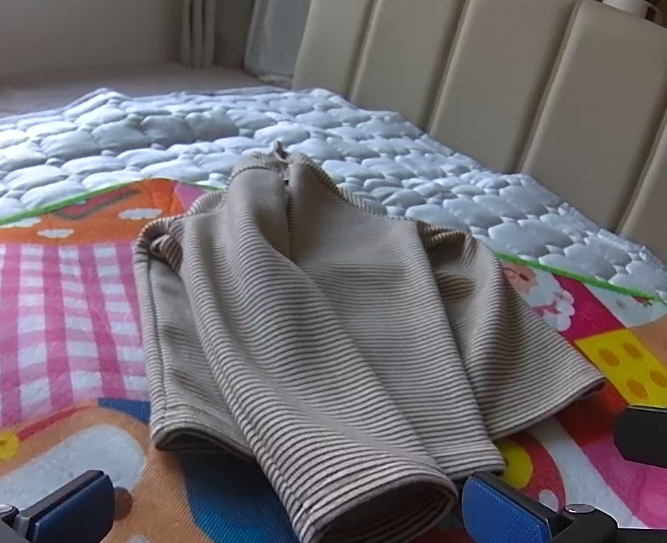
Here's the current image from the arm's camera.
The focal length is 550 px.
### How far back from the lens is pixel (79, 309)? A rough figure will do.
roughly 0.33 m

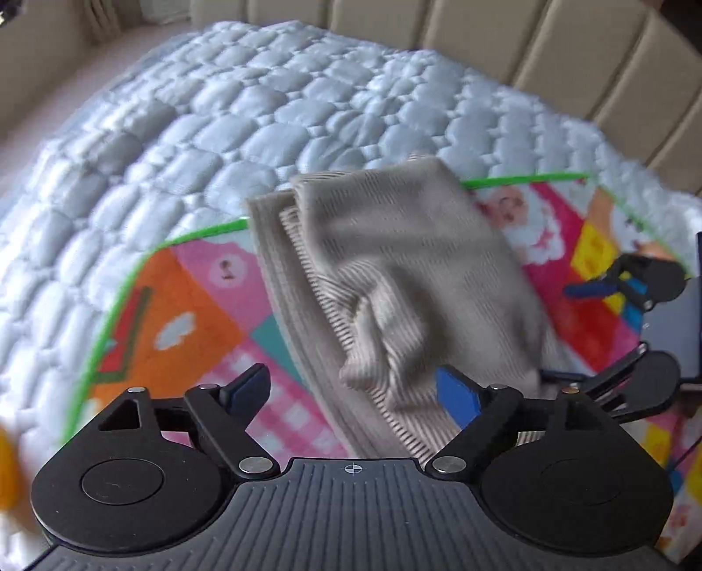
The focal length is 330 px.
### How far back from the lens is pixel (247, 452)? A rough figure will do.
roughly 0.06 m

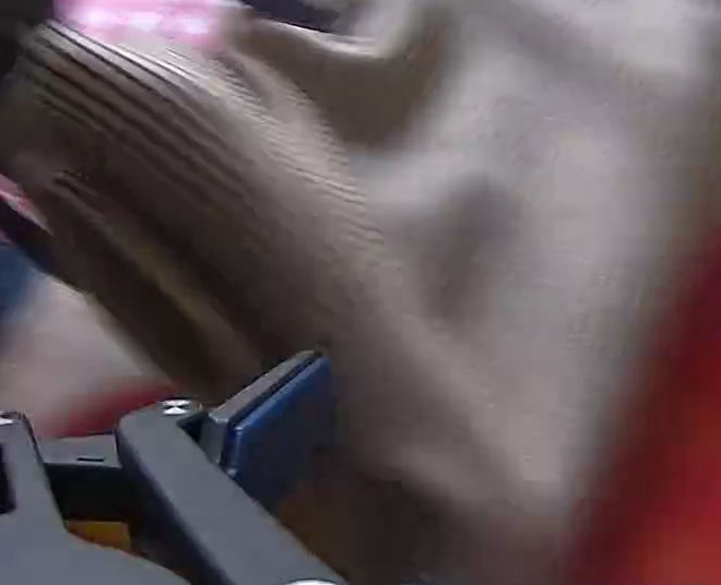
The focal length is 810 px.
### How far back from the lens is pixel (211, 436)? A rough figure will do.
roughly 0.10 m

